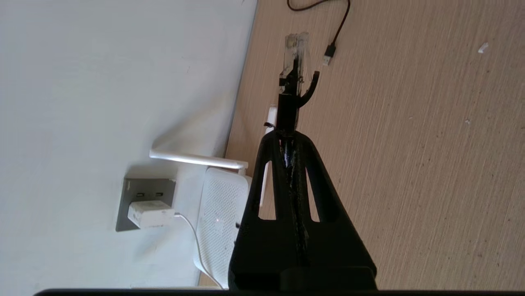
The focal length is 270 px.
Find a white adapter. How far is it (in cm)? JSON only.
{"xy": [150, 214], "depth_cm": 40.2}
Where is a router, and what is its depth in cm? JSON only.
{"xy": [220, 222], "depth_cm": 47.9}
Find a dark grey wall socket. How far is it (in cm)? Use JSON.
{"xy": [123, 205], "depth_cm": 41.2}
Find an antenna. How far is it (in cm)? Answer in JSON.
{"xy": [192, 159], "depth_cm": 44.3}
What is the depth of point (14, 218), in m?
0.334
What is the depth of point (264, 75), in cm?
48.0
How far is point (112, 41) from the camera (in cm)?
36.6
